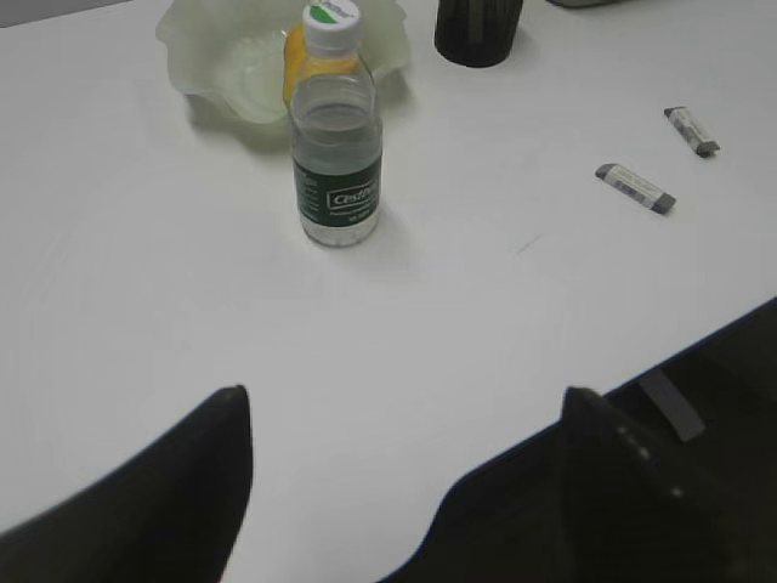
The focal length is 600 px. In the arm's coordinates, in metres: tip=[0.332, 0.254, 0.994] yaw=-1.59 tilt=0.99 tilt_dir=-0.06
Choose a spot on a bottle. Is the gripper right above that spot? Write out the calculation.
Bottle: at (335, 139)
Where the gripper would land: below the image
Error right in the image: about -0.027 m
Error up in the image: about 0.232 m
Image right, in the arm's axes = (cos(yaw), sin(yaw)) = (cos(-1.59), sin(-1.59)) = (-0.019, -1.000)
Image up, in the arm's axes = (-sin(yaw), cos(yaw)) = (1.000, -0.019)
Move = error right * image right + error up * image up = -0.027 * (-0.019, -1.000) + 0.232 * (1.000, -0.019) = (0.233, 0.023) m
Goal = tip + move = (0.332, 0.254) + (0.233, 0.023) = (0.565, 0.277) m
Distance to move = sqrt(0.233^2 + 0.023^2) = 0.234 m
Lined up (within 0.02 m)? 0.234 >= 0.02, so no
